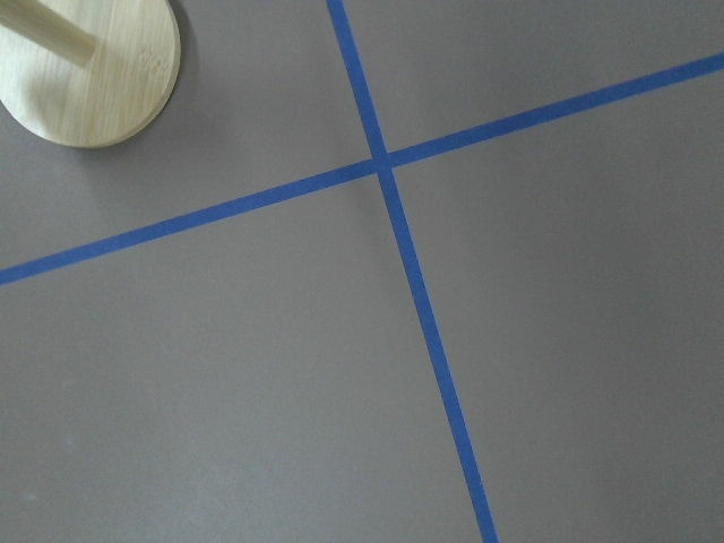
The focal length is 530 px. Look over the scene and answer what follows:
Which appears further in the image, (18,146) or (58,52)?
(18,146)

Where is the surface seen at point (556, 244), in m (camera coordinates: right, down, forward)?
(0.124, -0.019, 0.339)

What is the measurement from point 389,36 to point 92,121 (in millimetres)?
200

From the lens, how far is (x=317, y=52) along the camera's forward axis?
340mm

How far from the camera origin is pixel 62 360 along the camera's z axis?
366 millimetres

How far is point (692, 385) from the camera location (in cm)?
33.9

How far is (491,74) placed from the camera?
334 mm

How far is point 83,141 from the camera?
0.342 metres

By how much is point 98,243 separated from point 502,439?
30.3 centimetres

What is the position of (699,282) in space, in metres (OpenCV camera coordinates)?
(0.215, 0.005, 0.334)

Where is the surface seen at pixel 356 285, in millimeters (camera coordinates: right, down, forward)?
(-4, 7, 349)

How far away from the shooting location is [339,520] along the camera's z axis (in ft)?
1.184

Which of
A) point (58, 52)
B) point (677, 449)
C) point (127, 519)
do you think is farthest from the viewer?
point (127, 519)

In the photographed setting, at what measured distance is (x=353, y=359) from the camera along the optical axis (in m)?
0.353

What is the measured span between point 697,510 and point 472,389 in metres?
0.169

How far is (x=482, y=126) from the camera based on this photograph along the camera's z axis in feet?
1.104

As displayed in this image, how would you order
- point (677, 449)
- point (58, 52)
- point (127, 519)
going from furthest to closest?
point (127, 519), point (677, 449), point (58, 52)

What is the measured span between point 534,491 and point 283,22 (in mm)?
350

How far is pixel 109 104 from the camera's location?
1.112ft

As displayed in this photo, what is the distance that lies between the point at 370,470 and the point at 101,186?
0.265 meters

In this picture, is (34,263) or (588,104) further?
(34,263)

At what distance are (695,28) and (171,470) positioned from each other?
0.447 m
